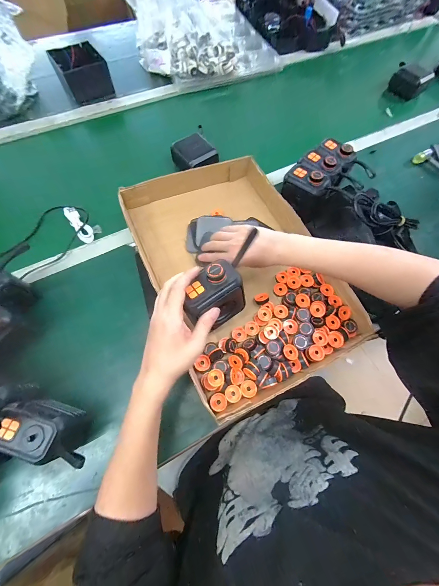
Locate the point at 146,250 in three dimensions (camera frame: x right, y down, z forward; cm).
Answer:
(-14.6, -8.5, 47.1)

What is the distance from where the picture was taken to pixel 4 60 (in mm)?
542

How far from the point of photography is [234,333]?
42.0 centimetres

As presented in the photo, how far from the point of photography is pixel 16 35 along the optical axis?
56.3 centimetres

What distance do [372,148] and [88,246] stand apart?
0.772 metres

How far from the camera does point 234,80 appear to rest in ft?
2.394

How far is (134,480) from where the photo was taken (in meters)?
0.273

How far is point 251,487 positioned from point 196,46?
3.358 feet

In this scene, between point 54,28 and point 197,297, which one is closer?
point 197,297

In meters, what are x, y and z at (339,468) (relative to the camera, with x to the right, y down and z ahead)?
(0.132, 0.194, 0.257)

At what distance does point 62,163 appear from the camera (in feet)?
2.460

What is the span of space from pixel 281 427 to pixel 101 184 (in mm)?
893

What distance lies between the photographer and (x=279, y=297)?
0.457 meters

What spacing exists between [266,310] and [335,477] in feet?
0.806

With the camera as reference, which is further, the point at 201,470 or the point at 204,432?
the point at 201,470

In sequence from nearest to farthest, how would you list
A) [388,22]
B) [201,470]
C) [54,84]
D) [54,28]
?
[201,470] → [54,84] → [388,22] → [54,28]

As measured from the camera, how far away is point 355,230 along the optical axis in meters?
0.473

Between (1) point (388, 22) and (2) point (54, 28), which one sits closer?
(1) point (388, 22)

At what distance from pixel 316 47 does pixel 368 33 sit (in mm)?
250

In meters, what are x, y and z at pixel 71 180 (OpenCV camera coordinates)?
(-0.490, -0.374, 0.774)

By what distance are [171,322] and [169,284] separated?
0.167 ft

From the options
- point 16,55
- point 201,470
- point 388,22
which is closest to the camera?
point 201,470

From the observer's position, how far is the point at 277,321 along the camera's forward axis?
16.56 inches
